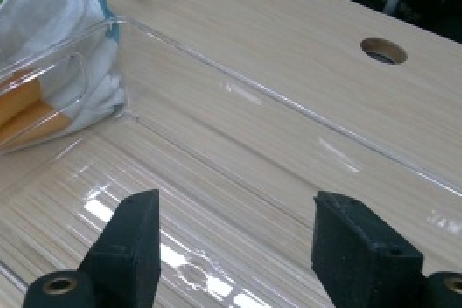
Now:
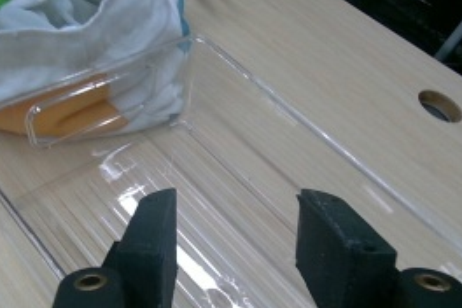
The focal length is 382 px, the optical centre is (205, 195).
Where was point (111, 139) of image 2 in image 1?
[56, 140]
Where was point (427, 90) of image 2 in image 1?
[369, 38]
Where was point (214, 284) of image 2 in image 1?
[184, 260]
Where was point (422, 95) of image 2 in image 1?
[364, 44]
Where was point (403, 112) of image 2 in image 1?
[349, 63]
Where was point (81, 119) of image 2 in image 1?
[20, 125]
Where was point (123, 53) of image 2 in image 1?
[44, 45]
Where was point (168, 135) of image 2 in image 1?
[116, 127]
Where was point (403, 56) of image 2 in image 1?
[340, 12]
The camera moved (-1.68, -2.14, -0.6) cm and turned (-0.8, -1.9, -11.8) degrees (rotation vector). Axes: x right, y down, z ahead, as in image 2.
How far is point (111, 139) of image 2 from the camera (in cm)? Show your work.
Same point in image 1: (56, 140)
Lens distortion: small
With the camera's turn undone = (56, 140) rotated by (0.8, 1.9, 11.8) degrees = (85, 107)
Disparity in y = 107 − 139 = -32 px
Pixels from centre = 107 − 195 = -88 px
Depth = (focal length × move down − pixels from centre × move ahead) / disparity = (382 × (-2.14) − (-88) × (-0.6)) / (-32) = (-817.48 − 52.8) / (-32) = -870.28 / (-32) = 27.2 cm
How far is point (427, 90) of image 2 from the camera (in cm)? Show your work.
Same point in image 1: (369, 38)
Lens distortion: small
With the camera's turn undone = (369, 38) rotated by (0.8, 1.9, 11.8) degrees = (415, 68)
Disparity in y = 68 − 90 = -22 px
Pixels from centre = 68 − 195 = -127 px
Depth = (focal length × move down − pixels from centre × move ahead) / disparity = (382 × (-2.14) − (-127) × (-0.6)) / (-22) = (-817.48 − 76.2) / (-22) = -893.68 / (-22) = 40.6 cm
